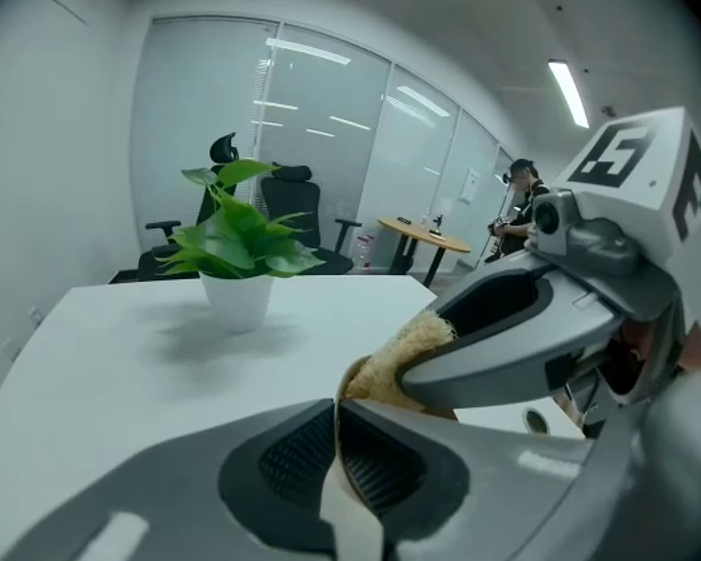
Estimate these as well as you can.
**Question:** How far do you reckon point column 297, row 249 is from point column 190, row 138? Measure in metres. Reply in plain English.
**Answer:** Point column 190, row 138 lies at a distance from point column 297, row 249 of about 1.850 m.

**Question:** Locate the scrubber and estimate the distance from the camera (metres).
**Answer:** column 394, row 353, 0.095 m

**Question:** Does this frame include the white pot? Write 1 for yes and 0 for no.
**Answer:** 1

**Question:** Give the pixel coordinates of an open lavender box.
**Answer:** I'd need a view that shows the open lavender box, and this one doesn't.

